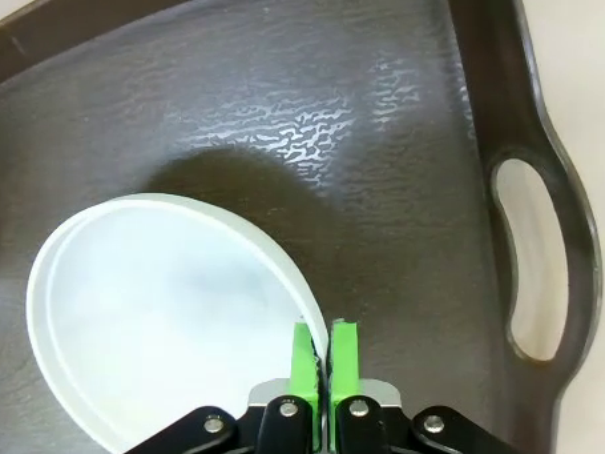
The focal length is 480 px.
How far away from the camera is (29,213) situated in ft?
0.696

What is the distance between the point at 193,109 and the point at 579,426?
8.83 inches

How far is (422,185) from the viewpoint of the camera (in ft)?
0.567

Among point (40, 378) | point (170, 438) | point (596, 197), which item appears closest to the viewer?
point (170, 438)

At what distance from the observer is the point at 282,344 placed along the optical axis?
0.560ft

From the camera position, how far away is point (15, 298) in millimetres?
229

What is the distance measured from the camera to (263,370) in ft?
0.580

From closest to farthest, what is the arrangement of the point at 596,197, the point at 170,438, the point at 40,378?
the point at 170,438
the point at 596,197
the point at 40,378

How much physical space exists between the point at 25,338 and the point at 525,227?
0.836ft

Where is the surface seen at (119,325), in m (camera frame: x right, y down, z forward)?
(-0.074, 0.040, 0.183)

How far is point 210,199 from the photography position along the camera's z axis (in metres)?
0.191

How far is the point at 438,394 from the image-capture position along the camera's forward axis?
20.2 centimetres

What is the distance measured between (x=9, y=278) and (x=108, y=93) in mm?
121

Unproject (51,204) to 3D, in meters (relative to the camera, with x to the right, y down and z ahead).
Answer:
(-0.118, -0.010, 0.207)

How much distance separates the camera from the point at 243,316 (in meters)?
0.173

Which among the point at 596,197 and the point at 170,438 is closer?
the point at 170,438

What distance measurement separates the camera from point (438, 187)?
0.564 feet

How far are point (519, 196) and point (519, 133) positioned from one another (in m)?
0.024

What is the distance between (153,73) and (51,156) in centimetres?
6.6

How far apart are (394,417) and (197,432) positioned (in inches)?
1.79

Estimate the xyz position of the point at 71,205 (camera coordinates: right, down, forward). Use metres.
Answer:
(-0.105, -0.010, 0.204)
